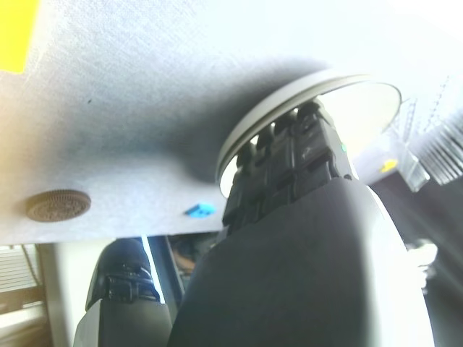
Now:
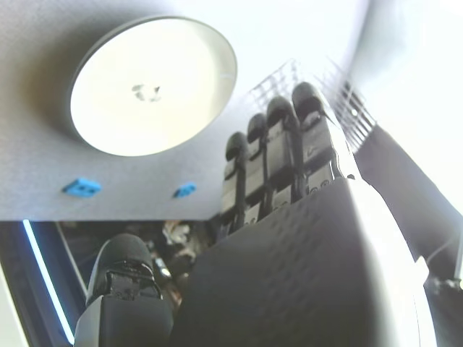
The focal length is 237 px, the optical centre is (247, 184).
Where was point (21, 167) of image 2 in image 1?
[159, 199]
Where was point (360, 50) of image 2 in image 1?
out of view
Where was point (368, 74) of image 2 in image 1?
out of view
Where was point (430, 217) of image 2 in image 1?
out of view
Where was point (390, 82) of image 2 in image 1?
out of view
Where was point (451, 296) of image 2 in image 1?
out of view
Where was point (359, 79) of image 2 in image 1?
out of view
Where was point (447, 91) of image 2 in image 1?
out of view
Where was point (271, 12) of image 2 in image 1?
[447, 34]
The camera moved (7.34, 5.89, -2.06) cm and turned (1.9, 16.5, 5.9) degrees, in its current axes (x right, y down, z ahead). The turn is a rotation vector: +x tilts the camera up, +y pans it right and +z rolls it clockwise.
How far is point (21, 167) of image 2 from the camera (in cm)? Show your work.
Match in image 1: (159, 199)
Lens distortion: small
Without the rotation = (159, 199) rotated by (-1.9, -16.5, -5.9) degrees = (72, 225)
Parallax in y = 225 - 167 = 58 px
Pixels from centre = 225 - 184 = 41 px
Depth = (focal length * move down - pixels from centre * move ahead) / parallax = (237 * 5.89 - 41 * (-2.06)) / 58 = (1395.93 - (-84.46)) / 58 = 1480.39 / 58 = 25.5 cm
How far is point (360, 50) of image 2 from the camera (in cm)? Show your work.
Match in image 1: out of view, so can't triangulate
Depth by eye ~ 47.7 cm
